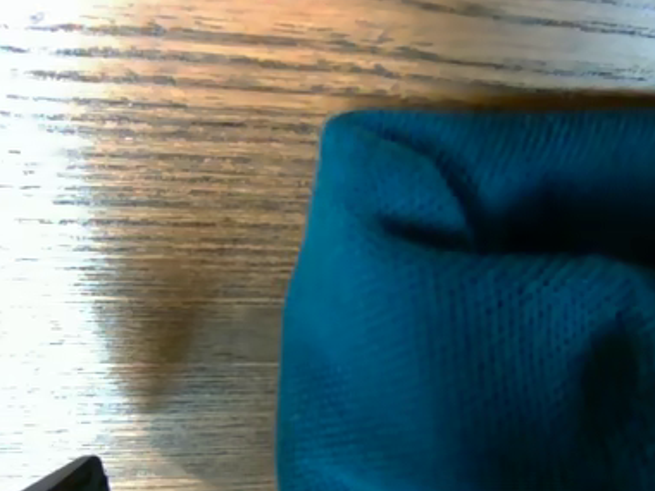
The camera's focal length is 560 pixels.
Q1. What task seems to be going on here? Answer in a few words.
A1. Possibly handling or folding fabric

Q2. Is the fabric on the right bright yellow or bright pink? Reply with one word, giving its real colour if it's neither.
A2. Blue

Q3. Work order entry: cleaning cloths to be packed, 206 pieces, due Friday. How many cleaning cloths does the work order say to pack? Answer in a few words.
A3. 206 pieces

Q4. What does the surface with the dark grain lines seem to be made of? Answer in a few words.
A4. Wood, or a wood-look material

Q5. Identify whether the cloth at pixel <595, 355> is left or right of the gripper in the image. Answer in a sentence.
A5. The side of the gripper that the cloth at pixel <595, 355> is on is the right.

